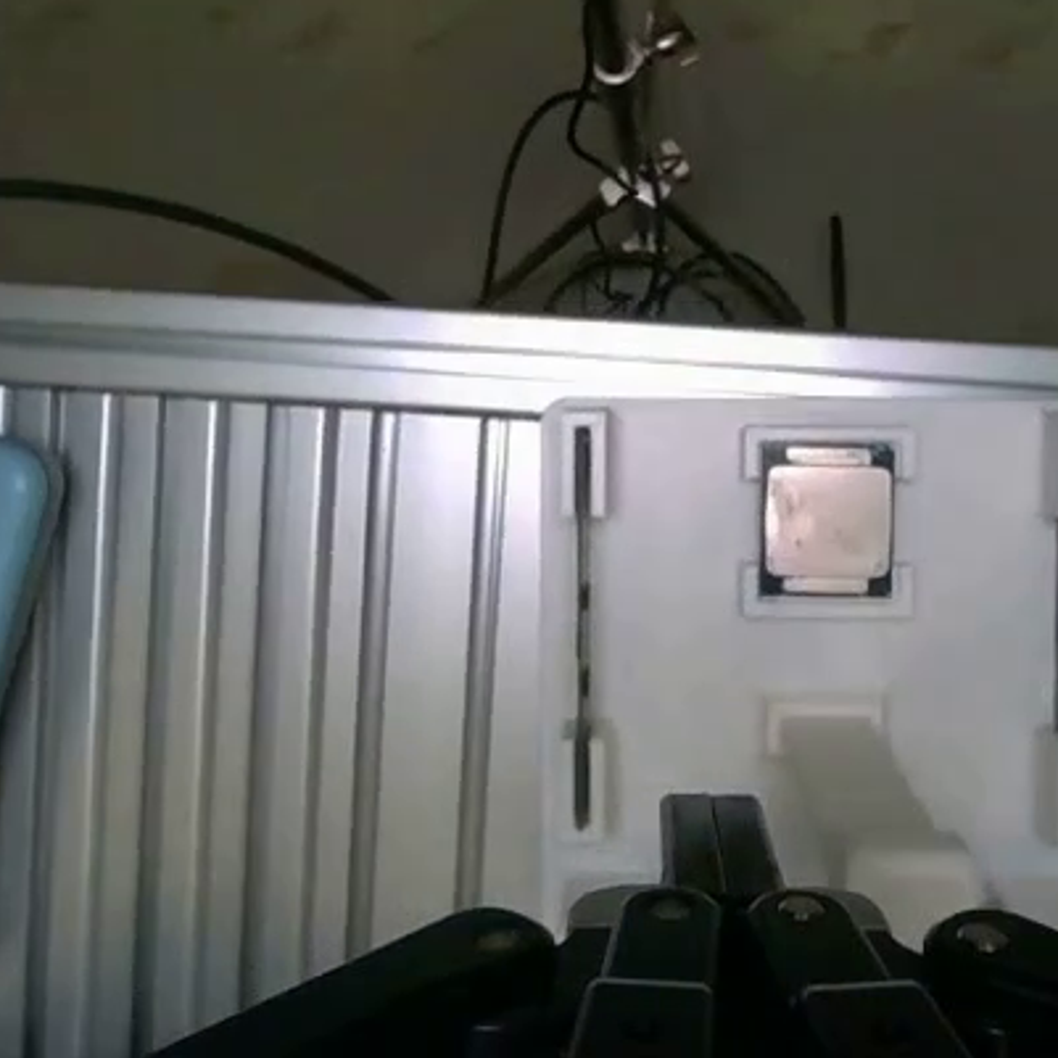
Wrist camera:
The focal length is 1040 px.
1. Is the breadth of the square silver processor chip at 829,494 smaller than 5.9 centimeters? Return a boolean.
true
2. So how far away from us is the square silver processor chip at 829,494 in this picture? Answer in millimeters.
About 350 millimeters from the camera.
